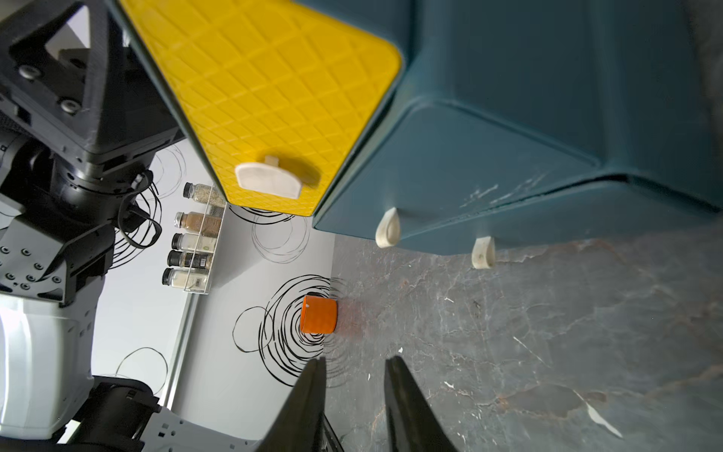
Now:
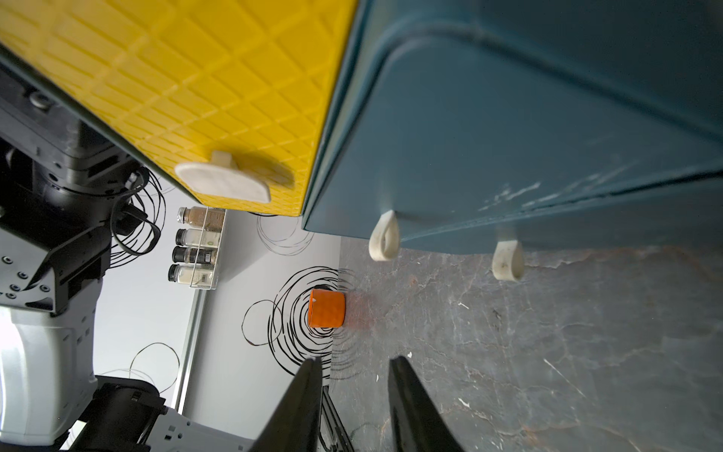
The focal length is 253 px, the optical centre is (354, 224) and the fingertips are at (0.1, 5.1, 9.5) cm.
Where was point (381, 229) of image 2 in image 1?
[386, 223]
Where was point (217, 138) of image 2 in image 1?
[274, 145]
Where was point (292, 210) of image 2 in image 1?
[306, 209]
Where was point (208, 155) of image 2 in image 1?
[260, 158]
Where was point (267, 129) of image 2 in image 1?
[316, 141]
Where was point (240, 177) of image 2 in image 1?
[286, 175]
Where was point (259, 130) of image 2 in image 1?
[309, 141]
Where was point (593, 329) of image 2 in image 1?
[549, 307]
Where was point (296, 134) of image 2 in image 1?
[335, 145]
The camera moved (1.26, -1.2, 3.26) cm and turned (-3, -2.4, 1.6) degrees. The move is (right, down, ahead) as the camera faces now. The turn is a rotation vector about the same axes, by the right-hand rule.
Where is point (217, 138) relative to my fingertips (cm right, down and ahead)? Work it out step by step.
Same point in image 1: (274, 145)
Lens distortion: small
With the camera's turn undone = (274, 145) rotated by (3, 2.4, -1.6) degrees = (282, 133)
Parallax in x = 282 - 217 = 65 px
Pixels from centre = 282 - 354 = -72 px
Depth = (focal length × move right - pixels from centre × move ahead) / parallax = (253 × 1.26 - (-72) × 3.26) / 65 = (318.78 - (-234.72)) / 65 = 553.5 / 65 = 8.5 cm
Right of the camera ≈ -4.6 cm
Down from the camera ≈ -2.7 cm
From the fingertips = (right, down, depth) - fingertips = (-4.6, -2.7, 8.5) - (0.1, 5.1, 9.5) = (-4.7, -7.8, -1.0) cm
Would closing now pinch that exact spot? no
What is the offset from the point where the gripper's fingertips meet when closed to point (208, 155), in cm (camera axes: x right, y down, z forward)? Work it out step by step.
Same point in image 1: (260, 158)
Lens distortion: small
With the camera's turn undone = (260, 158) rotated by (3, 2.4, -1.6) degrees = (269, 147)
Parallax in x = 269 - 208 = 61 px
Pixels from centre = 269 - 354 = -85 px
Depth = (focal length × move right - pixels from centre × move ahead) / parallax = (253 × 1.26 - (-85) × 3.26) / 61 = (318.78 - (-277.1)) / 61 = 595.88 / 61 = 9.8 cm
Right of the camera ≈ -5.7 cm
Down from the camera ≈ -2.5 cm
From the fingertips = (right, down, depth) - fingertips = (-5.7, -2.5, 9.8) - (0.1, 5.1, 9.5) = (-5.8, -7.6, 0.3) cm
Would closing now pinch that exact spot? no
